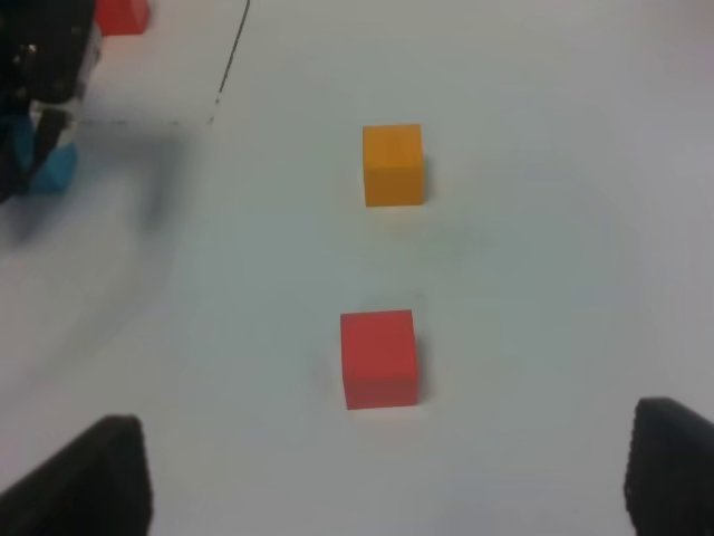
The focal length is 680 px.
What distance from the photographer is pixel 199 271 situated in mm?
424

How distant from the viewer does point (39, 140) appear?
0.340 meters

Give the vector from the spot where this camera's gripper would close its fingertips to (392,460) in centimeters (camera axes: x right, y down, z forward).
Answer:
(1.4, 6.9, 23.3)

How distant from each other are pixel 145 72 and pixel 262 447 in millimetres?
333

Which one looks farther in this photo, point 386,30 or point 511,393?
point 386,30

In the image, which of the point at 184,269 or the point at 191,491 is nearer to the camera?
the point at 191,491

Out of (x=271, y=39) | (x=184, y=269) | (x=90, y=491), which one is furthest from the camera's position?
(x=271, y=39)

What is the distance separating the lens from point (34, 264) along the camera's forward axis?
42.6 centimetres

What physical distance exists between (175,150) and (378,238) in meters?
0.165

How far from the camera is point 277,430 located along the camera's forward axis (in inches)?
14.26

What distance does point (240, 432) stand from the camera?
36.1 centimetres

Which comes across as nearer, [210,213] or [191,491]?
[191,491]

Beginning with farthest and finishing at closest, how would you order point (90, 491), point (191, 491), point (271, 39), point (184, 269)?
point (271, 39), point (184, 269), point (191, 491), point (90, 491)

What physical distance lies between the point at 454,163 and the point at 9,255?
30.0 cm

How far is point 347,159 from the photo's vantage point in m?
0.487

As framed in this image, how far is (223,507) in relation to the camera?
337 millimetres

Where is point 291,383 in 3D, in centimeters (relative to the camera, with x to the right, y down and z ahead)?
(-3.8, 6.4, 37.9)

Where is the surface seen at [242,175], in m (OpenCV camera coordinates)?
(-0.082, -0.065, 0.476)

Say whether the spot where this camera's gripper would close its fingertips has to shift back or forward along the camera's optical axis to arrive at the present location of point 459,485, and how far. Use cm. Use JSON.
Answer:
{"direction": "forward", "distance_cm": 22.5}

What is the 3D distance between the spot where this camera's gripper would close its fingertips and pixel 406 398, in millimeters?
246

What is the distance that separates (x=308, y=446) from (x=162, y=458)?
7.5 centimetres

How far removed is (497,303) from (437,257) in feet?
0.159

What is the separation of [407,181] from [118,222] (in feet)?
0.626

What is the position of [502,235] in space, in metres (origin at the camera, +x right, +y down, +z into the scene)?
(0.094, -0.022, 0.445)

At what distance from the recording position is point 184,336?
1.299 feet

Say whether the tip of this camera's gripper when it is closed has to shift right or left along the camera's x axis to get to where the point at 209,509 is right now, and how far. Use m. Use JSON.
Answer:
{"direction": "left", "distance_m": 0.076}

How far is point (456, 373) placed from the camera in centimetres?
38.4
